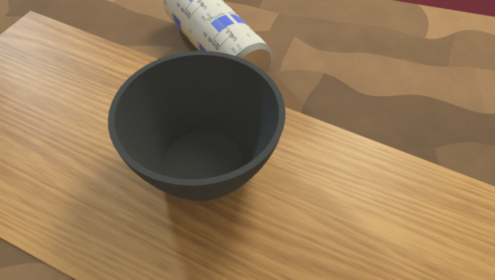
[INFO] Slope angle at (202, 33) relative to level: 56 deg
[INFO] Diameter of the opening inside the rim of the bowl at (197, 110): 124 mm
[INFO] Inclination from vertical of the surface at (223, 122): 29 deg
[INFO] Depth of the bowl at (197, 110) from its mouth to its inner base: 68 mm
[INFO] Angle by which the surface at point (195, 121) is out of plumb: 29 deg
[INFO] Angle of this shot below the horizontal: 52 deg
